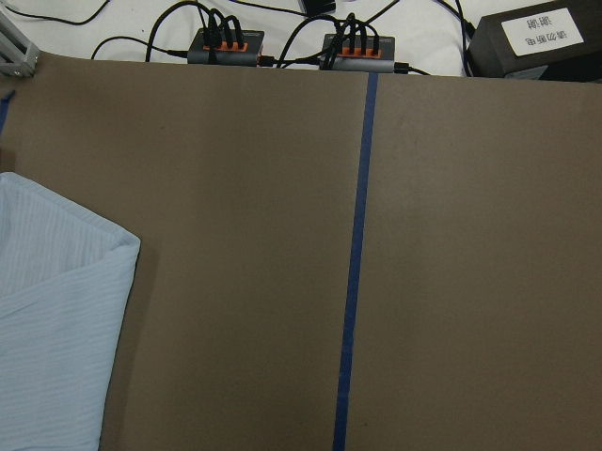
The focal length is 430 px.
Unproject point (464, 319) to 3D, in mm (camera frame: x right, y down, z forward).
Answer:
(143, 85, 385)

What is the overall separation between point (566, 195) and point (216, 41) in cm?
44.2

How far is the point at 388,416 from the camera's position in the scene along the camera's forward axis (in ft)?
1.21

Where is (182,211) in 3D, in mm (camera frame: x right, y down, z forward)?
(-120, -12, 434)

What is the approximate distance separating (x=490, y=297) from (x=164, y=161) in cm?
34.3

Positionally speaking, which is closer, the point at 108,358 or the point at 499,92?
the point at 108,358

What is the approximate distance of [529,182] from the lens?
1.363 ft

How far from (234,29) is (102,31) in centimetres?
20.9

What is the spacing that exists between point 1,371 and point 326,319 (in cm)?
30.6

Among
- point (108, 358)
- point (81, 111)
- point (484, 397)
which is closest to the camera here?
point (484, 397)

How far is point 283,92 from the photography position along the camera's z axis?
1.515 feet

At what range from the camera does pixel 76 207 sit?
0.44 m

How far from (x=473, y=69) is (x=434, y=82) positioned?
0.475 feet

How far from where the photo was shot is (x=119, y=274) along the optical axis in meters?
0.41

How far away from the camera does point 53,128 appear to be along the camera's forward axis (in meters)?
0.47

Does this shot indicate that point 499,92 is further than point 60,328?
Yes

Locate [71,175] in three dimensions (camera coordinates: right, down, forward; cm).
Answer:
(-24.0, -5.1, 45.4)

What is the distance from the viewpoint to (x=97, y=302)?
0.41 metres

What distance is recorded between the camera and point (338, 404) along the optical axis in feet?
1.23

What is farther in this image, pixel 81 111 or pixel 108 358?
pixel 81 111

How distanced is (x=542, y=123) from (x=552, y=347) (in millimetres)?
215

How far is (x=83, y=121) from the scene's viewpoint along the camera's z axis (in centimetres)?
47.0

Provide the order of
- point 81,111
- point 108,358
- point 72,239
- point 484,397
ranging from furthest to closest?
1. point 81,111
2. point 72,239
3. point 108,358
4. point 484,397
